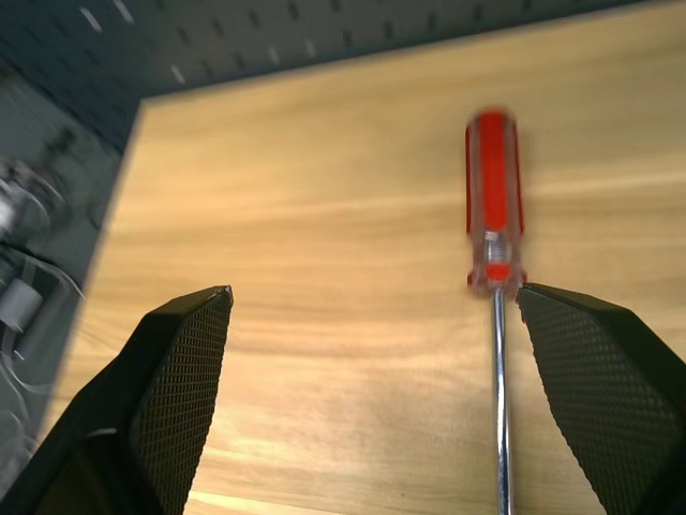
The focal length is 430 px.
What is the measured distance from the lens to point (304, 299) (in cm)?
22.8

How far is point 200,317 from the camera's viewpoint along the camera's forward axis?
0.270ft

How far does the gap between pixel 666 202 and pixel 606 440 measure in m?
0.168

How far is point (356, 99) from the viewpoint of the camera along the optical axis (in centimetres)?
27.6

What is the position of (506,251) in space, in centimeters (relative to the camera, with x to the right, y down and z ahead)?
(7.2, -0.4, 18.6)

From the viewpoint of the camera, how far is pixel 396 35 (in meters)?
0.281

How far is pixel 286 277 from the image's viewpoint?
23.7 cm

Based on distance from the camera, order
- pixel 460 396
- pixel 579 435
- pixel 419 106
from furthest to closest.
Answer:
pixel 419 106, pixel 460 396, pixel 579 435

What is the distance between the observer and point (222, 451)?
21.1 cm

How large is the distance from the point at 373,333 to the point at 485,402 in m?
0.059

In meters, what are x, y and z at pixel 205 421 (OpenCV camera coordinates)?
(-0.027, 0.032, 0.083)

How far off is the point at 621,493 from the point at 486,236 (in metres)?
0.134

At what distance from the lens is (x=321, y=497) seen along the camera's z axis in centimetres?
18.9

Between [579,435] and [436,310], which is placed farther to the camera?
[436,310]

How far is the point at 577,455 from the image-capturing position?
0.261 ft

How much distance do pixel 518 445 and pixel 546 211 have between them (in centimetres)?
10.9

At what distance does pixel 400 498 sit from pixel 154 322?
0.149m

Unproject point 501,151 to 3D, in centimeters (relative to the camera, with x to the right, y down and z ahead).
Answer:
(7.7, -5.3, 20.5)

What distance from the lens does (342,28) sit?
284 millimetres

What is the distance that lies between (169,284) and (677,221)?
0.271 metres

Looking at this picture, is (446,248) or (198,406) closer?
(198,406)

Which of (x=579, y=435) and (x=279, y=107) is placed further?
(x=279, y=107)

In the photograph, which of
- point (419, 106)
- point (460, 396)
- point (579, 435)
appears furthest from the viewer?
point (419, 106)
